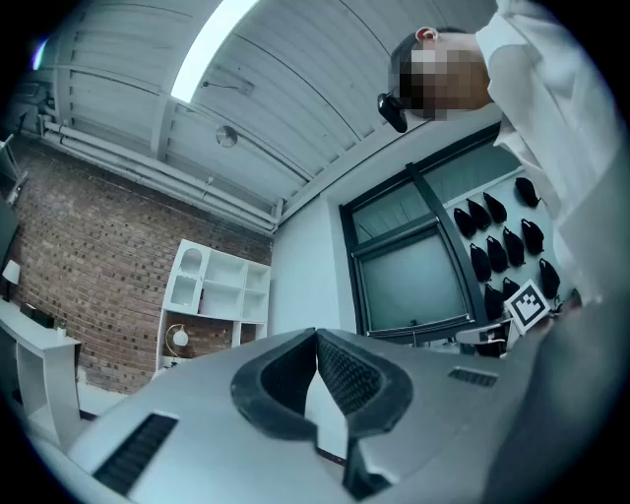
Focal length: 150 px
1. Camera-to-spot at (x=399, y=283) range (m)?
1.2 m
2. What is the depth value of the spot at (x=379, y=270) (m)?
1.4 m
3. The spot at (x=415, y=207) vs the spot at (x=244, y=329): is the first one nearer the camera? (Y/N)
Y
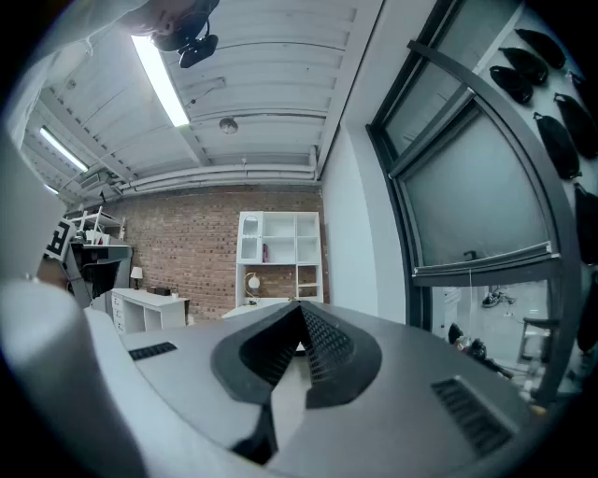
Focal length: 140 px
4. Camera-to-spot at (x=286, y=273) range (m)?
2.0 m
5. What is the depth value of the spot at (x=355, y=281) (m)?
1.2 m
6. The spot at (x=290, y=116) vs the spot at (x=387, y=288): is the first one nearer the camera? (Y/N)
N
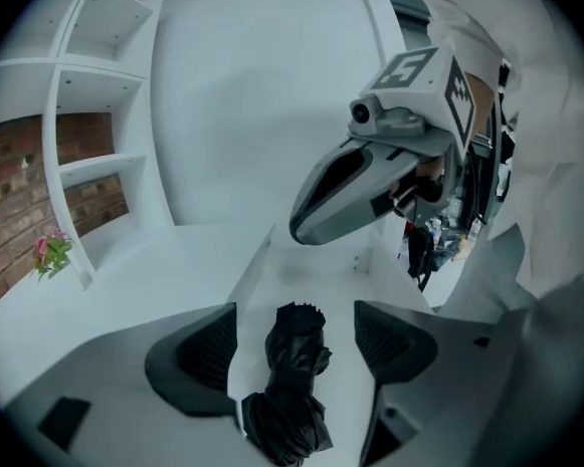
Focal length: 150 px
7. Camera-to-spot at (x=272, y=96) range (m)?
0.4 m
8. What is the depth value of the spot at (x=241, y=256) (m)?
0.3 m
9. The spot at (x=368, y=176) vs the spot at (x=362, y=281): is the first one nearer the camera? (Y/N)
Y
